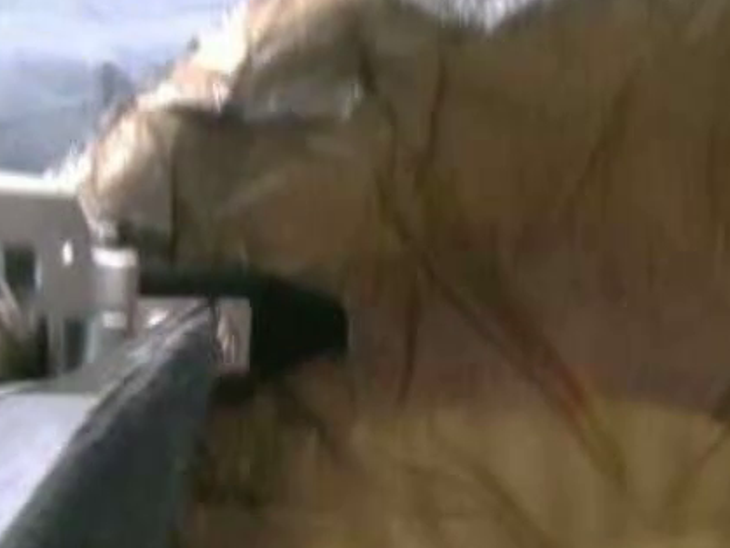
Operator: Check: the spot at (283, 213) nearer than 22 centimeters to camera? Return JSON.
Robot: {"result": true}
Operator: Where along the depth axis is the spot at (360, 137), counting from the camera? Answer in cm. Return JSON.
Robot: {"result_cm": 16.1}
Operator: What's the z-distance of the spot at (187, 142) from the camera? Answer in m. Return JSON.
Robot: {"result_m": 0.148}
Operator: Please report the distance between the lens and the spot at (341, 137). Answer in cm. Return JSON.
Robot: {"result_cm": 16.0}
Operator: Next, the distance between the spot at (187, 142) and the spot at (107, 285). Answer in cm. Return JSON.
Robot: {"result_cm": 2.3}
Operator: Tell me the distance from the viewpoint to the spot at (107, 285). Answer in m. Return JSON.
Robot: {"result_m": 0.138}
